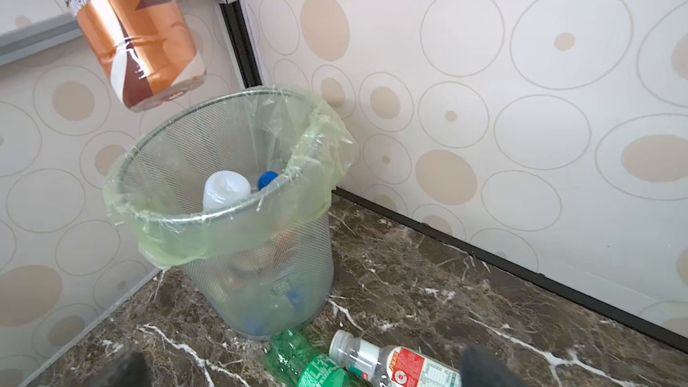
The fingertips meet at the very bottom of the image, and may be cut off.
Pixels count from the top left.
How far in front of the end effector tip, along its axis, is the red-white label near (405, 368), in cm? 18.8
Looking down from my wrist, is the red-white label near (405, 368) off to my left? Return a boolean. false
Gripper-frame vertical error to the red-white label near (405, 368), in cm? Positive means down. 26.7
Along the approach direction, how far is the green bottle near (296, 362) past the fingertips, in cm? 21.0
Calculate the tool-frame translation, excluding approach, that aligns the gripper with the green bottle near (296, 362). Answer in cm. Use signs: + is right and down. [-1.0, 28.9]
